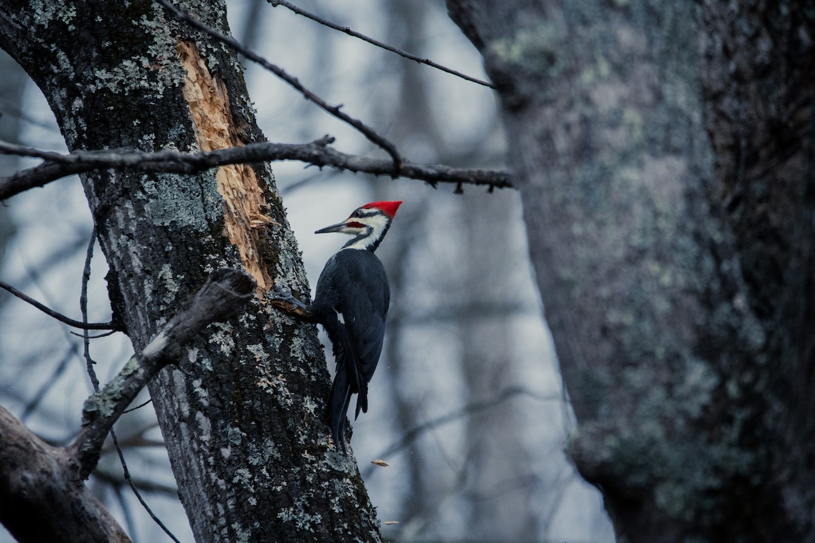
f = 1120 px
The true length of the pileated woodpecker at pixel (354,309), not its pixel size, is 1.3 feet.
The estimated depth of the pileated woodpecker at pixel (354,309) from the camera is 6.0 feet.
